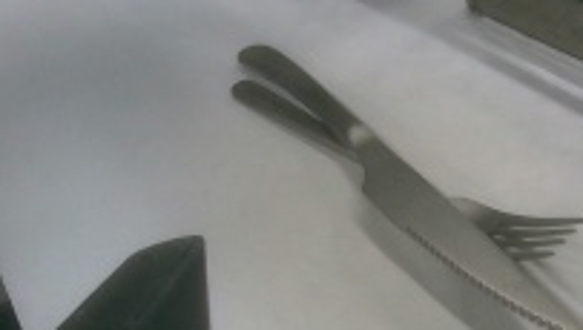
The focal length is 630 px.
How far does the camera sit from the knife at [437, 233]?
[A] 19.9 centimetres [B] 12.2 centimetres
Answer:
[A] 19.9 centimetres
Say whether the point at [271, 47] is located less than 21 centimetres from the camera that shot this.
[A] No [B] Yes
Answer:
[A] No
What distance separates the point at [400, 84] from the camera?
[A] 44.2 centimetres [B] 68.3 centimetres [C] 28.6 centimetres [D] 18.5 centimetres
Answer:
[C] 28.6 centimetres
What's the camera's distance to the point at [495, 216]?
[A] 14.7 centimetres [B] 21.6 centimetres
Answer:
[B] 21.6 centimetres
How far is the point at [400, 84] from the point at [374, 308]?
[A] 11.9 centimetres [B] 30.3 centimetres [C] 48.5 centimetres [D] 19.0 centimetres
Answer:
[A] 11.9 centimetres
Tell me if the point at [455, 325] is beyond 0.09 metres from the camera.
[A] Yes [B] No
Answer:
[A] Yes
